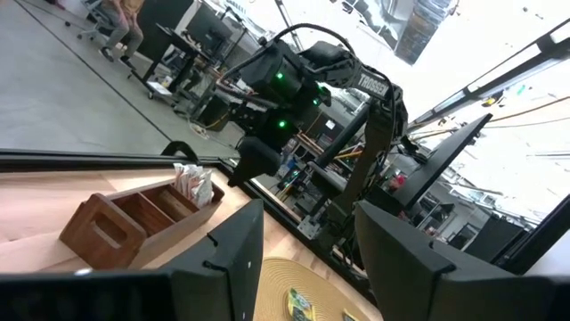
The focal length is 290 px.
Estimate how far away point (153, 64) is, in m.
4.043
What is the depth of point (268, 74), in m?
0.387
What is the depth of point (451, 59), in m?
3.431
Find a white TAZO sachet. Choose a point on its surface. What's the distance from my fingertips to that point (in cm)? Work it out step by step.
Where the fingertips would meet: at (314, 213), depth ≈ 11.0 cm
White TAZO sachet: at (192, 179), depth ≈ 51.4 cm
Forward = object depth - fingertip depth = 51.4 - 11.0 = 40.4 cm
Right of the fingertips ≈ -17.9 cm
Down from the fingertips ≈ 1.1 cm
Straight-line distance = √(forward² + right² + down²) = √(40.4² + (-17.9)² + 1.1²) = 44.2 cm
